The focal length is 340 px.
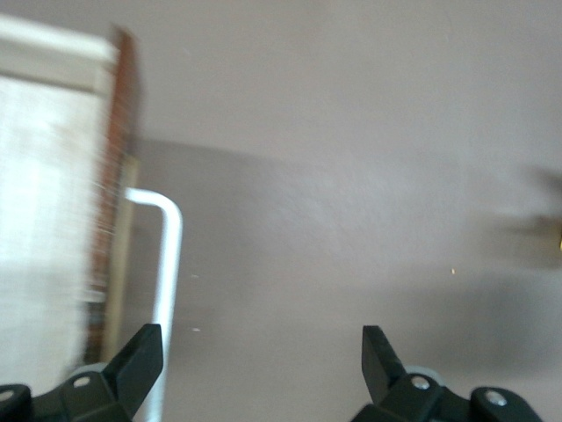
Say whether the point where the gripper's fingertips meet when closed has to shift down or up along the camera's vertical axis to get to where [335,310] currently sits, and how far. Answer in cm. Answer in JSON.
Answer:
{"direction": "down", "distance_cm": 4.7}

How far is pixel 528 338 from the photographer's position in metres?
0.45

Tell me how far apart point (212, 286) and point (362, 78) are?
30.0cm

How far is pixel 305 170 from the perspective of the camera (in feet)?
1.27

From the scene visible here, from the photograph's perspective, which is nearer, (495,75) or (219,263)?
(219,263)

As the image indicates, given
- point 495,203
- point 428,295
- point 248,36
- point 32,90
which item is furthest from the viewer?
point 495,203

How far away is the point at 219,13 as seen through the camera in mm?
375

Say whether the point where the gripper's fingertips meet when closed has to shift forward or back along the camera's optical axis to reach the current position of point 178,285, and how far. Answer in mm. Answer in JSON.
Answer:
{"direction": "forward", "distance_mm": 184}

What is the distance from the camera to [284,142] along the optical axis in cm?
38.5

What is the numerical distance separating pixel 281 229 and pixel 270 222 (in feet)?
0.05

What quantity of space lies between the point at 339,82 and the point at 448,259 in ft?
0.84

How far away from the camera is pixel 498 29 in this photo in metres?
0.47

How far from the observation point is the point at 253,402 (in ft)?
1.18

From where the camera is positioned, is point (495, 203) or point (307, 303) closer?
point (307, 303)

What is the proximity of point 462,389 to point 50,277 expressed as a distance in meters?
0.48

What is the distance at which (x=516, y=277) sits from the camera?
1.472ft

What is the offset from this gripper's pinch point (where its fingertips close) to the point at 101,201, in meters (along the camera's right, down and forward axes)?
(-0.083, -0.069, 0.009)

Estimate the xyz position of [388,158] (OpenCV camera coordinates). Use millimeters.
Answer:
(128, -68, 414)

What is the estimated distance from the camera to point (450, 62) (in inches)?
17.53

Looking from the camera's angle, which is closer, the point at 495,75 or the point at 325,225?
the point at 325,225

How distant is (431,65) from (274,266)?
328mm

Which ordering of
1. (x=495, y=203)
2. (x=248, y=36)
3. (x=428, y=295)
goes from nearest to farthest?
1. (x=248, y=36)
2. (x=428, y=295)
3. (x=495, y=203)

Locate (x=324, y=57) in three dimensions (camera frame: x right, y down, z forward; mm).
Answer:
(48, -187, 403)

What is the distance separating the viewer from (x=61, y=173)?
0.33 meters

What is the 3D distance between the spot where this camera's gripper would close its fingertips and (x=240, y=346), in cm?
21.3

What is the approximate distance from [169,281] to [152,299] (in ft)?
0.08

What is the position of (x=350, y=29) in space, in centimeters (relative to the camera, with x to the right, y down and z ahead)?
(8.2, -22.7, 41.3)
